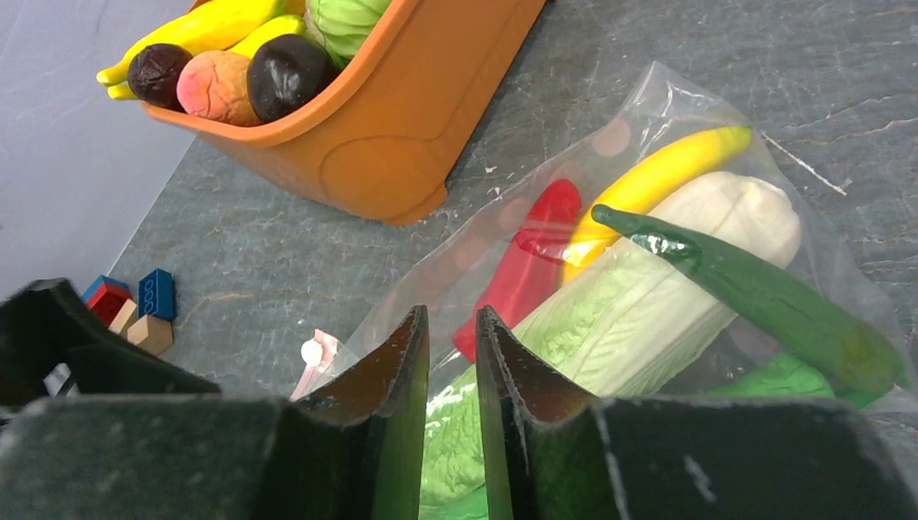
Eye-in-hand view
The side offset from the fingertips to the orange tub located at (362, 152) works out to 6.5 cm to the left.
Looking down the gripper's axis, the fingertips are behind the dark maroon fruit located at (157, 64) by 25.3 cm.
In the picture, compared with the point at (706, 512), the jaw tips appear higher.
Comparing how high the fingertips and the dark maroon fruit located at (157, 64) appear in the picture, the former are lower.
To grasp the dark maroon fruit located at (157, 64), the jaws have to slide left.
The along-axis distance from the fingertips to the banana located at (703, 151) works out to 14.6 cm.
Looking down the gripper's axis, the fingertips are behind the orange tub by 18.8 cm.
